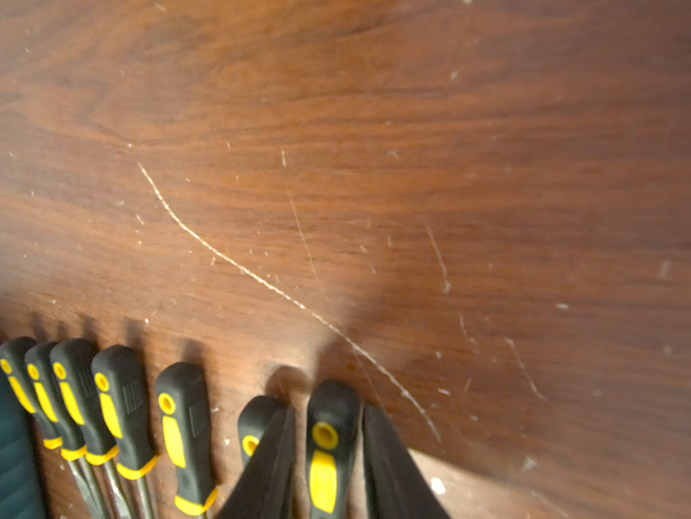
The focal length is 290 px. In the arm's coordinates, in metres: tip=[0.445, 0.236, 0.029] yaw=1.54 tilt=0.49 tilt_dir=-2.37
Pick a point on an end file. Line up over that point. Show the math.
End file: pixel (326, 449)
Where the gripper would land: (329, 430)
Error right in the image ~ 0.001 m
Error up in the image ~ -0.002 m
Image right, in the arm's axes = (cos(yaw), sin(yaw)) = (cos(1.54), sin(1.54)) = (0.031, 1.000)
Image up, in the arm's axes = (-sin(yaw), cos(yaw)) = (-1.000, 0.031)
Move = error right * image right + error up * image up = 0.001 * (0.031, 1.000) + (-0.002) * (-1.000, 0.031) = (0.002, 0.001) m
Goal = tip + move = (0.445, 0.236) + (0.002, 0.001) = (0.447, 0.237) m
Length of the move = sqrt(0.002**2 + 0.001**2) = 0.002 m
Lined up before moving (within 0.02 m)? 0.002 < 0.02, so yes
